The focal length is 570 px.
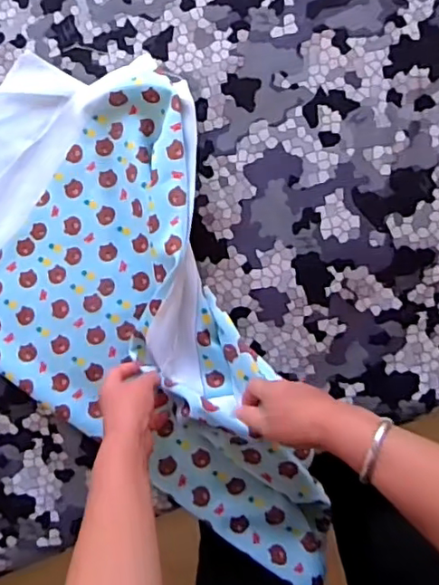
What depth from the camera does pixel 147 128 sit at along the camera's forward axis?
0.637 m

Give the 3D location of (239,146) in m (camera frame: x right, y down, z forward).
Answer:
(0.022, -0.172, 0.658)

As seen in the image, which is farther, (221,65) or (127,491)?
(221,65)

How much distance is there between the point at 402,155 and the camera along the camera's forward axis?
66.4 centimetres

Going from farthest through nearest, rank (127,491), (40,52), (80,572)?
(40,52) → (127,491) → (80,572)

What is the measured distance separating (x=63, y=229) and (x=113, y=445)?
26.6 centimetres

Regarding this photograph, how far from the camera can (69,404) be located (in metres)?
0.670

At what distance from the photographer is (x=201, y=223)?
660 mm

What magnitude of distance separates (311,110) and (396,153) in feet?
0.347

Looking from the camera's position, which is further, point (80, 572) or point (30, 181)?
point (30, 181)

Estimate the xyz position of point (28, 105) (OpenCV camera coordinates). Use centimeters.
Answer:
(-23.0, -22.6, 64.4)

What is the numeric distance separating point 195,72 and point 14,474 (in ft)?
1.738

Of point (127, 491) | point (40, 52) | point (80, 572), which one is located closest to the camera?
point (80, 572)

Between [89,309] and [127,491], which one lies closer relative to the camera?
[127,491]

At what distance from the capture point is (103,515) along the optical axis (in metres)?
0.462

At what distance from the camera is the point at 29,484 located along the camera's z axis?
0.695 m

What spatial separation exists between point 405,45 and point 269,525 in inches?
22.51

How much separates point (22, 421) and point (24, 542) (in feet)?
0.496

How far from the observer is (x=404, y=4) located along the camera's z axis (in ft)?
2.130

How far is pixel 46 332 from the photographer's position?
66.2cm

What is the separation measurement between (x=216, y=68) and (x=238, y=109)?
54 mm

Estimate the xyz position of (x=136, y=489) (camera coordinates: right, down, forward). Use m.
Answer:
(-0.072, 0.164, 0.494)

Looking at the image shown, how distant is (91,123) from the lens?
2.098 ft
